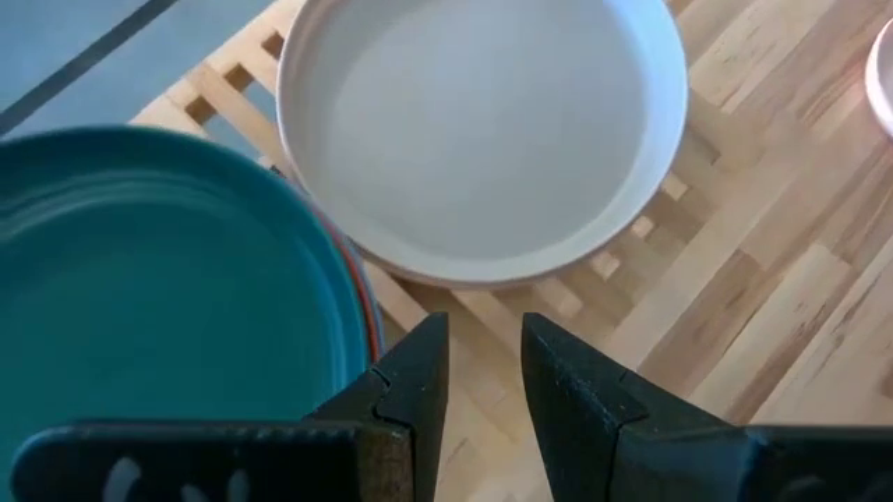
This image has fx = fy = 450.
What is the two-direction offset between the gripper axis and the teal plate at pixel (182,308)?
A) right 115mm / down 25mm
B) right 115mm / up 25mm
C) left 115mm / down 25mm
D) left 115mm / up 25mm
C) left 115mm / down 25mm
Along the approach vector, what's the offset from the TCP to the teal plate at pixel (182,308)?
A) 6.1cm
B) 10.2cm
A) 6.1cm
